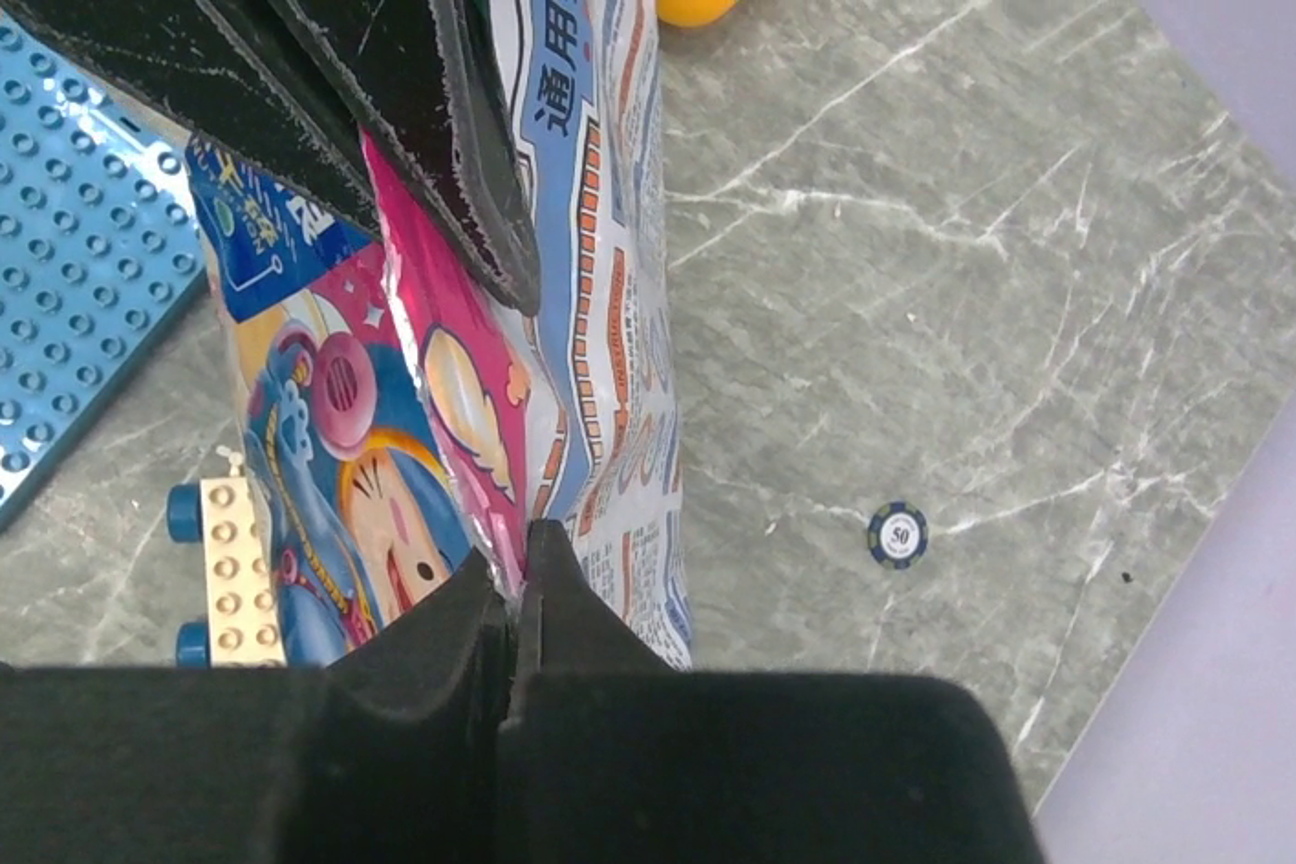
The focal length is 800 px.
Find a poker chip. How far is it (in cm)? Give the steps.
Location: (897, 526)
Edge pixels: (897, 502), (897, 568)
Apparent size = 568 - 502 = 66 px
True size ~ 3.9 cm
Depth = focal length * true size / apparent size = 800 * 3.9 / 66 = 47.3 cm
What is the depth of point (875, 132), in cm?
46.5
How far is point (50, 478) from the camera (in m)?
0.362
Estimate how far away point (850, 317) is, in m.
0.462
